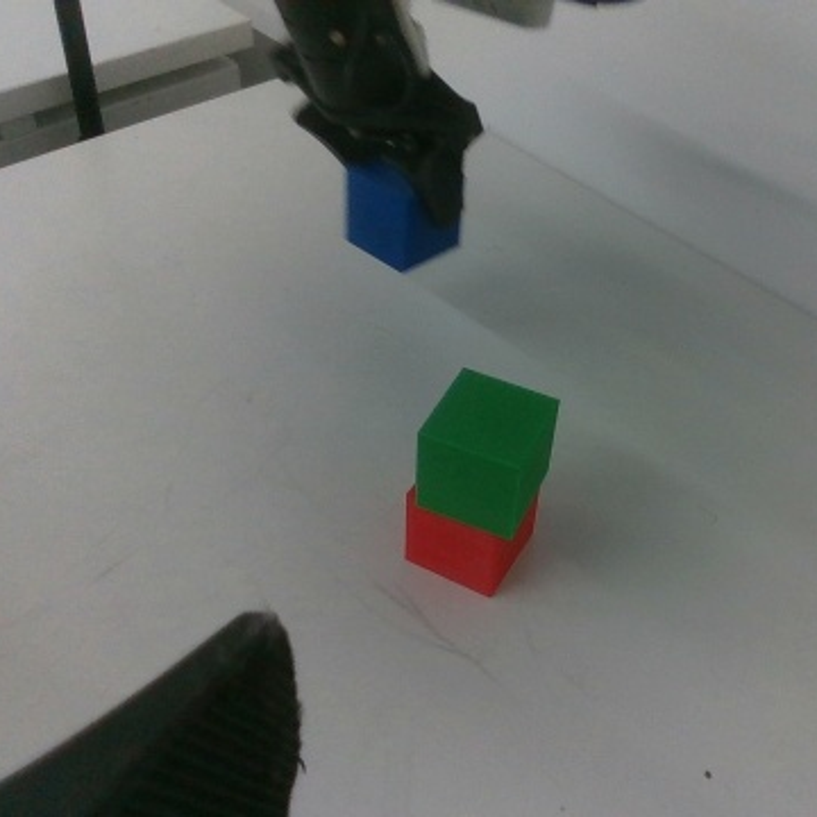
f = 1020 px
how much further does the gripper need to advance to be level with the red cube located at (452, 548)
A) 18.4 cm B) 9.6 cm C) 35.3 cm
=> C
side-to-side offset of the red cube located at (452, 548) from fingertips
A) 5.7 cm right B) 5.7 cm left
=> B
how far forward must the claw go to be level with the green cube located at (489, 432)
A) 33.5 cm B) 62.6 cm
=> A
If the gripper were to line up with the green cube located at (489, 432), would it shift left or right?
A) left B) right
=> A
